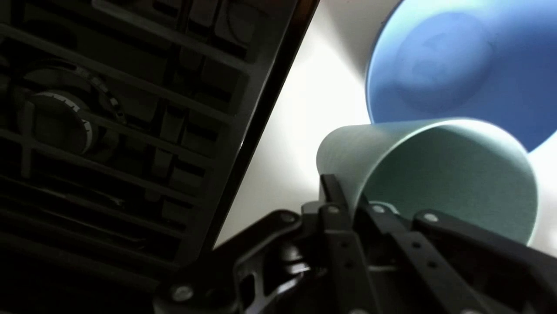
Tell me the distance from the viewpoint to point (393, 195). (Unit: centimeters) A rough figure will do. Just the number.
22
Locate the cup and estimate the distance from the camera (centimeters).
(353, 146), 17 centimetres
Point to the bowl, then give the depth in centimeters.
(513, 83), 29 centimetres
